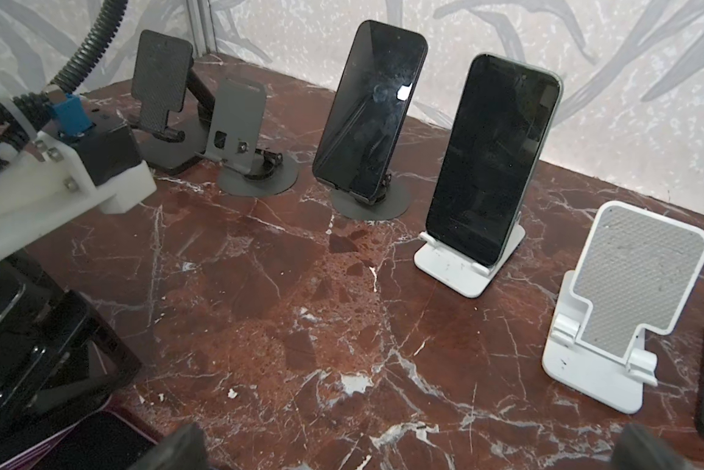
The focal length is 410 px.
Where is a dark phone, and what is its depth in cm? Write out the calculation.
Position in the image: (511, 93)
Edge pixels: (448, 146), (532, 174)
Apparent size = sqrt((532 - 448)^2 + (174 - 146)^2) = 89 px
Physical size: about 6.9 cm
Distance = focal length * physical size / apparent size = 410 * 6.9 / 89 = 31.8 cm
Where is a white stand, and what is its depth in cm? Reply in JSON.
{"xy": [463, 274], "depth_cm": 34.9}
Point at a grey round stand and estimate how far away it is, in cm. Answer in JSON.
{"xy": [393, 205], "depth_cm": 42.9}
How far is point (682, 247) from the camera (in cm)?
25.6
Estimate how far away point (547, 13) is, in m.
0.493
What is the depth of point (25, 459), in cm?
22.3
